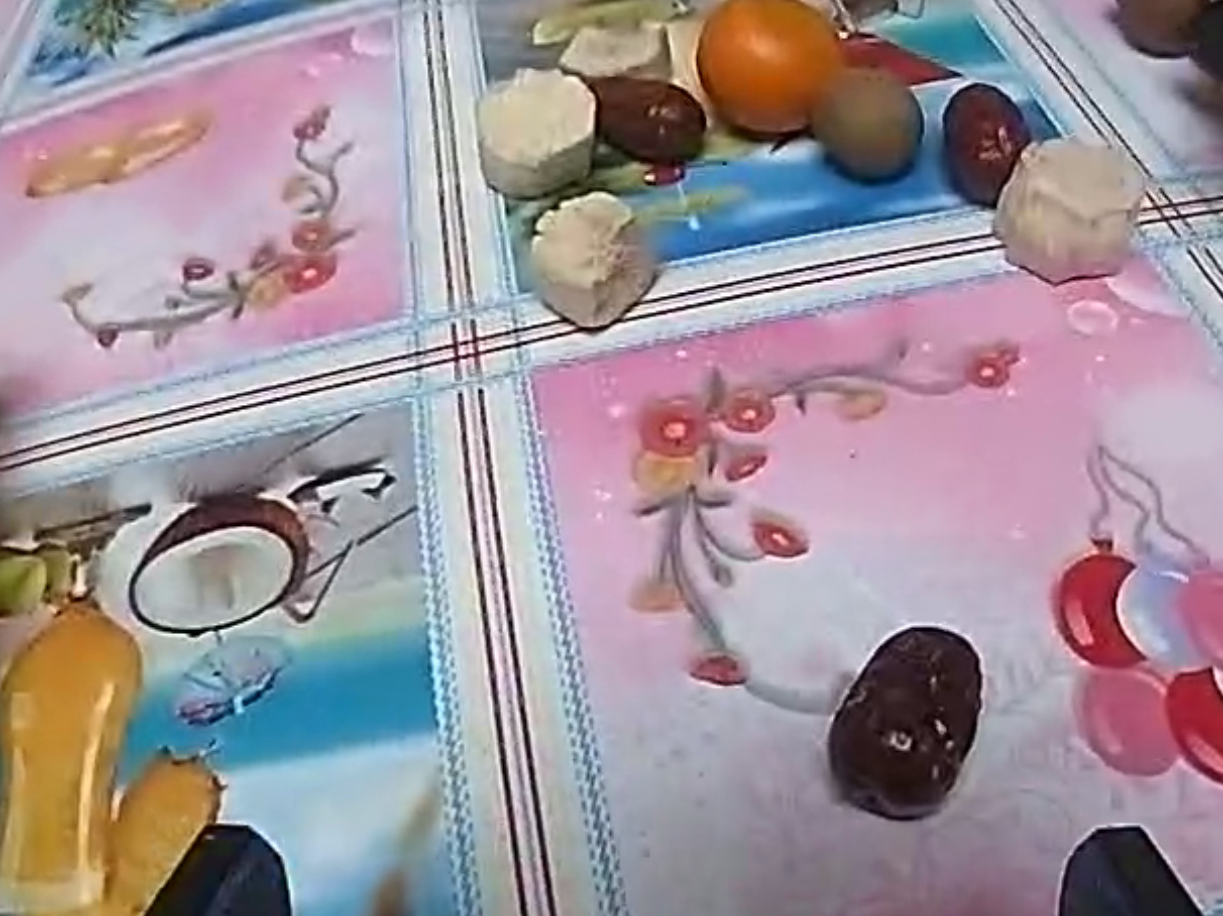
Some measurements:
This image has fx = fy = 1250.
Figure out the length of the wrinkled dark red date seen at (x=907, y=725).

approx. 1.0 inches

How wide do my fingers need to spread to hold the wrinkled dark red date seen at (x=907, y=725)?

approx. 0.7 inches

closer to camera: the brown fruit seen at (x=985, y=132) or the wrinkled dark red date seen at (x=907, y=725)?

the wrinkled dark red date

